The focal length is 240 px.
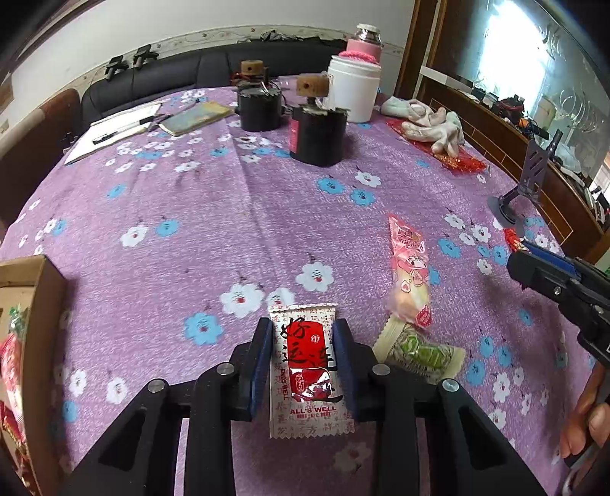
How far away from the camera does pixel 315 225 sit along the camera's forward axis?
0.587 ft

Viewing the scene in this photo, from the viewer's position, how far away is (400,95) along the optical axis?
3.752 feet

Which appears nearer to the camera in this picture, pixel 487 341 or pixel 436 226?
pixel 487 341

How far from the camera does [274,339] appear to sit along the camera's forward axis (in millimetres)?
114

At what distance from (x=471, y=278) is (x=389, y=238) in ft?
0.281

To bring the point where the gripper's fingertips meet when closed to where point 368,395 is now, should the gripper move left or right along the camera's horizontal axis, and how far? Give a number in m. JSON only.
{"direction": "right", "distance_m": 0.023}

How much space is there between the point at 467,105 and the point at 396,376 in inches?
46.68

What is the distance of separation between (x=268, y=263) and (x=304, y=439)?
11.1 cm

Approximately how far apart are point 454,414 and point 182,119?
1.405 feet

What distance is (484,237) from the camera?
19.8 cm

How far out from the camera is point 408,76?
1.014 metres

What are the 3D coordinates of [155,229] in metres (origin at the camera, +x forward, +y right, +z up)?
(0.162, -0.119, 0.028)

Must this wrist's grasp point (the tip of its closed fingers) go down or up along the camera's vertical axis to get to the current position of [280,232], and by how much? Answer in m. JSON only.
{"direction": "up", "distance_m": 0.057}

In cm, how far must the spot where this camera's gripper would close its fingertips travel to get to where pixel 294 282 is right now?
3.0

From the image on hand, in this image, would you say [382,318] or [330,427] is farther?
[382,318]

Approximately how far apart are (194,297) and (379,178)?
208 millimetres

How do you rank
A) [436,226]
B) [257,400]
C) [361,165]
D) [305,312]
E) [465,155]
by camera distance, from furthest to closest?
[465,155]
[361,165]
[436,226]
[305,312]
[257,400]

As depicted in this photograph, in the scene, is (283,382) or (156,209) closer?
(283,382)

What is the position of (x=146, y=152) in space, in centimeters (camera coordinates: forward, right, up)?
(23.6, -20.7, 14.7)

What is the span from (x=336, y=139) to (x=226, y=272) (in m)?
0.165

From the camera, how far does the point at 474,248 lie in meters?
0.187

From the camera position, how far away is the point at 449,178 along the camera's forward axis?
249 millimetres

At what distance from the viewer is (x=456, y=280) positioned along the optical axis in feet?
0.535

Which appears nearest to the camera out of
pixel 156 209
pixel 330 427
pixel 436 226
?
pixel 330 427

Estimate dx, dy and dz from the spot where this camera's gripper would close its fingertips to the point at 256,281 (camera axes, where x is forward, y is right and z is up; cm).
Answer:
(1.6, -2.9, 2.3)

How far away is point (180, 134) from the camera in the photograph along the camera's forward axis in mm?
264

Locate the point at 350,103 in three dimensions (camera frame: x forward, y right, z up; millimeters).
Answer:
(292, 75, 243)
